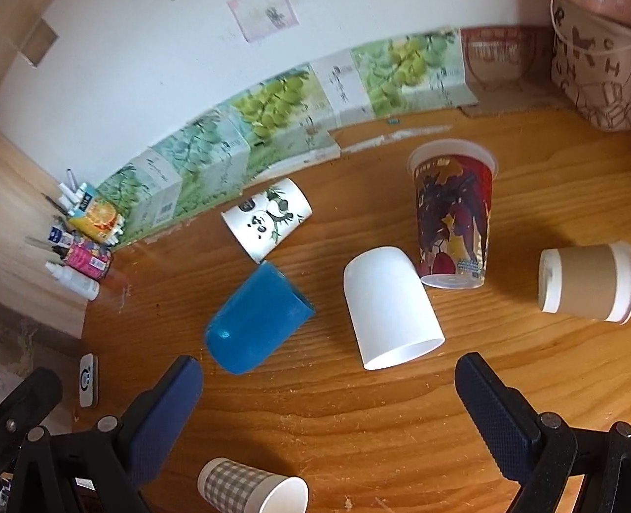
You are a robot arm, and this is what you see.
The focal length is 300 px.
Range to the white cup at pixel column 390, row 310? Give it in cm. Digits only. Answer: 21.6
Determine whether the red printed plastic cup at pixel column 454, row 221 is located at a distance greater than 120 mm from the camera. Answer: Yes
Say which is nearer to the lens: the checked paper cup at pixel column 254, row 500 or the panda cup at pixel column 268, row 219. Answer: checked paper cup
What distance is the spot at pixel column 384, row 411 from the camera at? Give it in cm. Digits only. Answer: 22.9
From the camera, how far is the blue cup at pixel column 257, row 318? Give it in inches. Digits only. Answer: 10.2
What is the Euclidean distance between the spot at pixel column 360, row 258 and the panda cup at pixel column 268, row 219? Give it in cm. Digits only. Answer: 11.3
